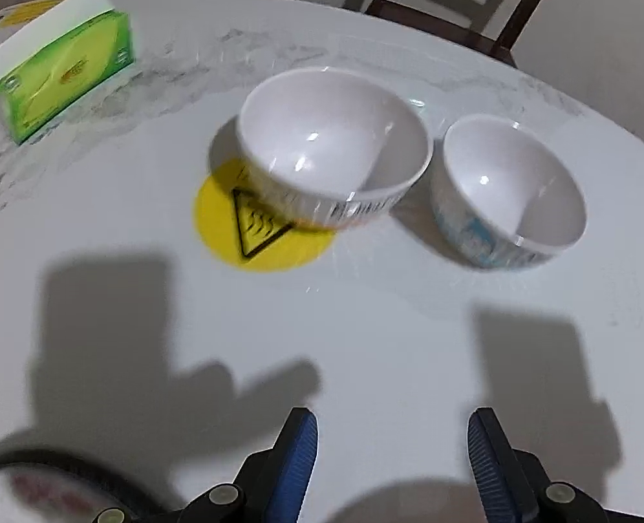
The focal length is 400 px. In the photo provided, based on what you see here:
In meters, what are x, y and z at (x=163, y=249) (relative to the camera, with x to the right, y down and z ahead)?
(-0.100, -0.010, 0.237)

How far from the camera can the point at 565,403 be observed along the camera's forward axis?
22.4cm

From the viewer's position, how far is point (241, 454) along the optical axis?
0.186 meters

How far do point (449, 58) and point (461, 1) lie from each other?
0.645m

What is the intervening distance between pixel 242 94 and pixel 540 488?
33.6 centimetres

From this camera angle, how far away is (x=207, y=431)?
7.45 inches

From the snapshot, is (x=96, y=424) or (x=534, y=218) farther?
(x=534, y=218)

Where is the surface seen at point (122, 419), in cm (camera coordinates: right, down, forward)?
(-11.2, 7.9, 18.4)

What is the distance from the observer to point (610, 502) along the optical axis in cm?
18.9

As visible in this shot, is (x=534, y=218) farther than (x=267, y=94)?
Yes

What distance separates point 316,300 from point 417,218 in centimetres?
9.9

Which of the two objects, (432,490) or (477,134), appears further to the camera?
(477,134)

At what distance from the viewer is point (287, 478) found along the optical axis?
0.083 meters

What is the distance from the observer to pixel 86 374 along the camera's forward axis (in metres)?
0.192

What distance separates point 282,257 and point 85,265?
0.130m

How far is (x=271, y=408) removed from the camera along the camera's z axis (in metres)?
0.200

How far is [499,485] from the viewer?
71mm

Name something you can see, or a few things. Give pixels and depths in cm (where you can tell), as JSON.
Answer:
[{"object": "round yellow warning sticker", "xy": [242, 239], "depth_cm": 24.8}, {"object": "green tissue box", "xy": [58, 71]}, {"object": "white marble table", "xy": [462, 330], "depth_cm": 24.0}, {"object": "pink-banded bowl", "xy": [333, 155], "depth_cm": 28.5}, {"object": "blue-banded bowl", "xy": [511, 197], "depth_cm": 29.3}]
